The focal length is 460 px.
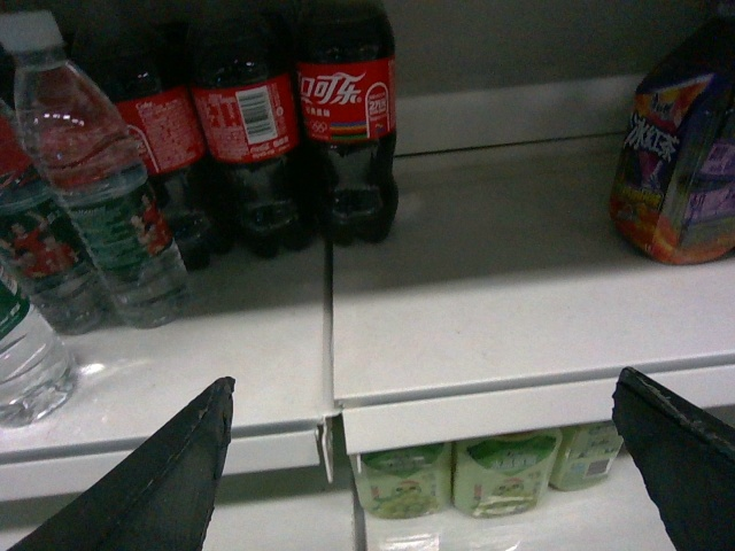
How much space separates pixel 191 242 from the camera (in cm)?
40.5

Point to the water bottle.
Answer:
[23, 357]

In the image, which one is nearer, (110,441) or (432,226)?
(110,441)

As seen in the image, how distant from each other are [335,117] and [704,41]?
0.868ft

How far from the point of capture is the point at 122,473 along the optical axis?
0.229ft

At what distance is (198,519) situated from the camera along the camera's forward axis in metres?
0.083

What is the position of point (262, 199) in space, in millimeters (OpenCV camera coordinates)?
(-96, -75, 385)

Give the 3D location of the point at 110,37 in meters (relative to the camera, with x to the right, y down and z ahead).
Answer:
(-0.187, -0.178, 0.319)

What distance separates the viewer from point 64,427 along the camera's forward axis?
29.7 centimetres

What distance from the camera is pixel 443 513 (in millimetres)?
461

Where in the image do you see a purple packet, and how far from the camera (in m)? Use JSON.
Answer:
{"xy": [678, 172], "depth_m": 0.330}

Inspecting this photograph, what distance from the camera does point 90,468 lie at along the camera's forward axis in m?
0.292

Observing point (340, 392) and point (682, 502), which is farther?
point (340, 392)

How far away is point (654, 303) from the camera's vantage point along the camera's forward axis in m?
0.338

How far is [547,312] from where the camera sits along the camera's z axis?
338 millimetres

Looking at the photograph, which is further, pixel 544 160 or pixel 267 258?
pixel 544 160

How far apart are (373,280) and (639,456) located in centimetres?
29.0

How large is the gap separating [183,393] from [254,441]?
65 millimetres

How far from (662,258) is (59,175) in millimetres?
441
